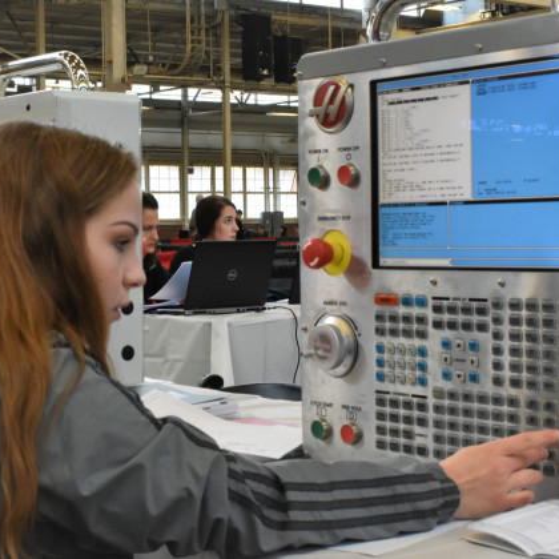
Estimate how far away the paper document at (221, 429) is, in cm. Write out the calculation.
Edges: (143, 404), (300, 445)
True size ~ 23.8 cm
Size in pixels = sqrt((300 - 143)**2 + (445 - 404)**2) = 162 px
Focal length ~ 1030 px
Distance = focal length * true size / size in pixels = 1030 * 23.8 / 162 = 151.3 cm
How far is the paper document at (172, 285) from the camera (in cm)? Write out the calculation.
Edges: (191, 261), (156, 300)
True size ~ 22.0 cm
Size in pixels = sqrt((191 - 156)**2 + (300 - 261)**2) = 52 px
Distance = focal length * true size / size in pixels = 1030 * 22.0 / 52 = 435.8 cm
